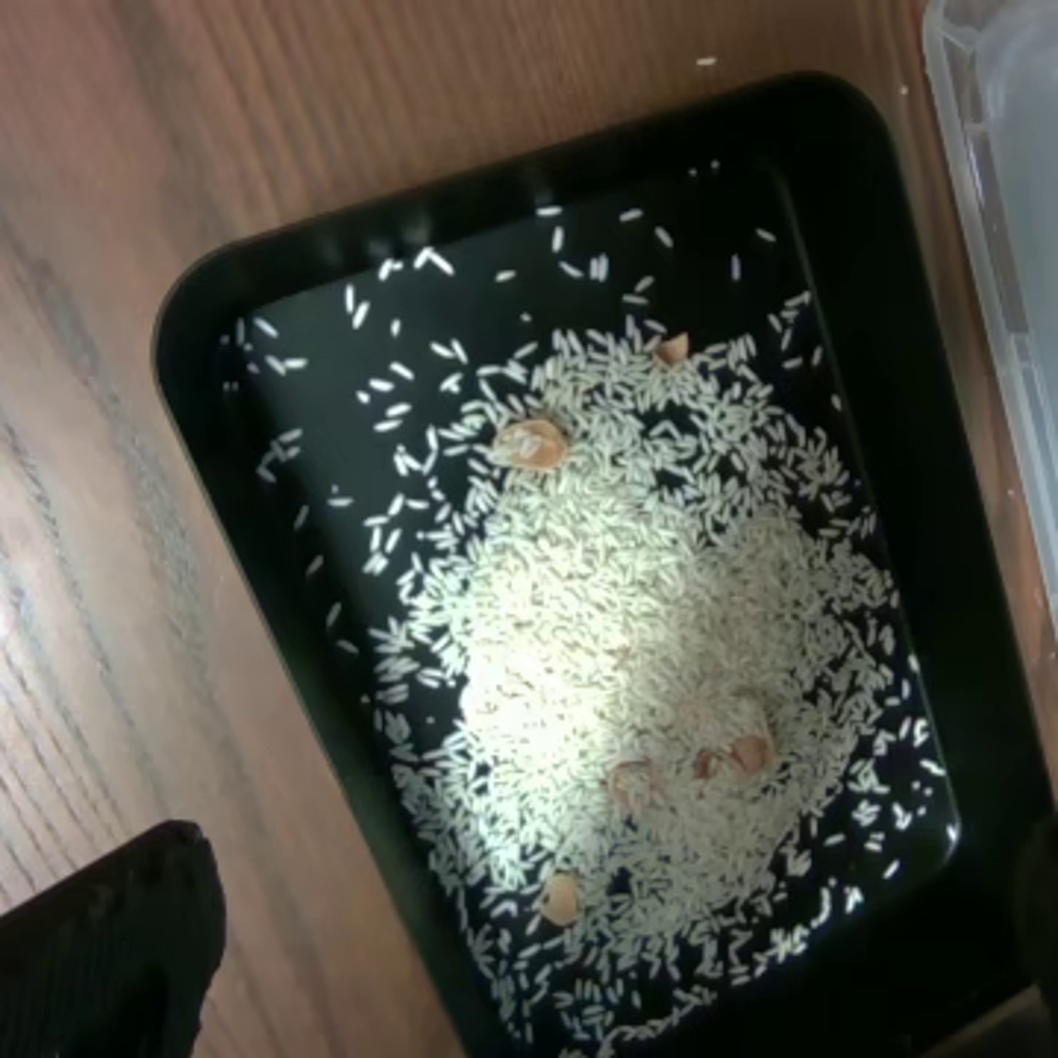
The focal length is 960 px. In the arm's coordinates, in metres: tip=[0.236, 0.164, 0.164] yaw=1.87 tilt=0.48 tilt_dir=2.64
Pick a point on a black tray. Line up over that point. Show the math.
Black tray: at (909, 968)
Where the gripper would land: (385, 575)
Error right in the image ≈ 0.171 m
Error up in the image ≈ -0.143 m
Image right, in the arm's axes = (cos(yaw), sin(yaw)) = (cos(1.87), sin(1.87)) = (-0.295, 0.956)
Image up, in the arm's axes = (-sin(yaw), cos(yaw)) = (-0.956, -0.295)
Move = error right × image right + error up × image up = 0.171 × (-0.295, 0.956) + (-0.143) × (-0.956, -0.295) = (0.086, 0.206) m
Target = tip + move = (0.236, 0.164) + (0.086, 0.206) = (0.322, 0.370) m
Length of the move = √(0.086² + 0.206²) = 0.223 m
Already lined up (within 0.02 m)? 0.223 ≥ 0.02, so no
